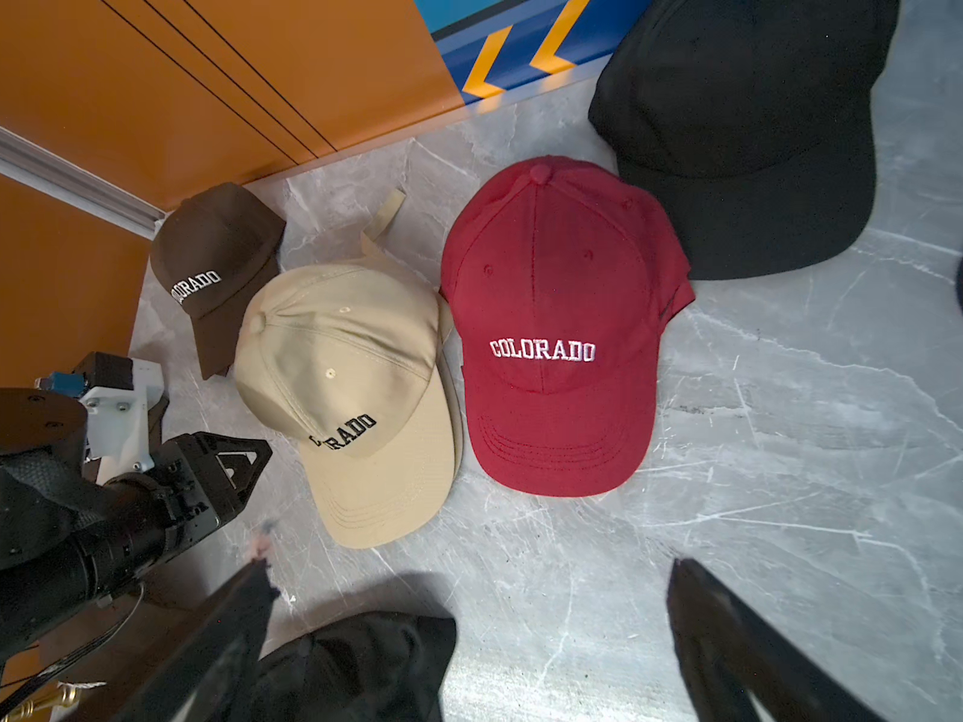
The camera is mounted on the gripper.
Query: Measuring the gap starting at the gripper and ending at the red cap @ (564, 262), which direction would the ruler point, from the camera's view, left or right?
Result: right
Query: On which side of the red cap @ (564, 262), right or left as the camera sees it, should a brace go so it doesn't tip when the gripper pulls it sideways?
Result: left
